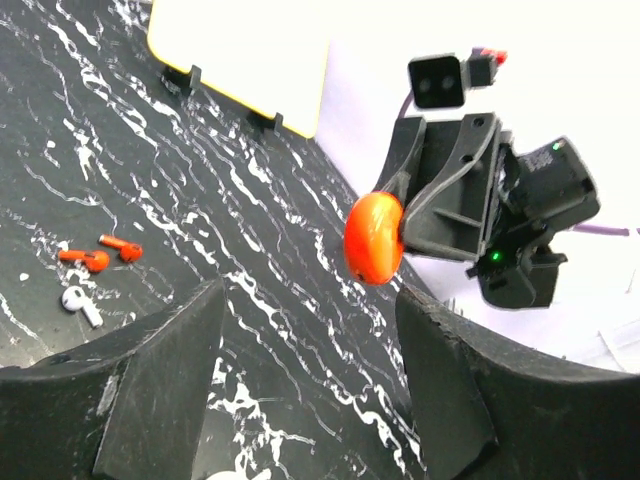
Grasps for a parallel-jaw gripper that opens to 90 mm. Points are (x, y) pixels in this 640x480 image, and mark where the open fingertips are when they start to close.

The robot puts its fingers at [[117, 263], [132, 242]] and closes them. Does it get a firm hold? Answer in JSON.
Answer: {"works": true}

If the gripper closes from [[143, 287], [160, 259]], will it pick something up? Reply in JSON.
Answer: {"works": false, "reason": "misses"}

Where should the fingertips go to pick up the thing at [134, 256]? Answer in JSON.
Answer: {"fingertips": [[123, 234], [124, 269]]}

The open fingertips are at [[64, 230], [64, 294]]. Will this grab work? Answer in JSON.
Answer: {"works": false, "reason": "slips"}

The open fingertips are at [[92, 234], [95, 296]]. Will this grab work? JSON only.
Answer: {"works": true}

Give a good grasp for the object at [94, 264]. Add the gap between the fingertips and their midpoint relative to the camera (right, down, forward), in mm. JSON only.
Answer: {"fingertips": [[80, 292], [92, 235]], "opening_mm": 51, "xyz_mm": [-168, 15, 290]}

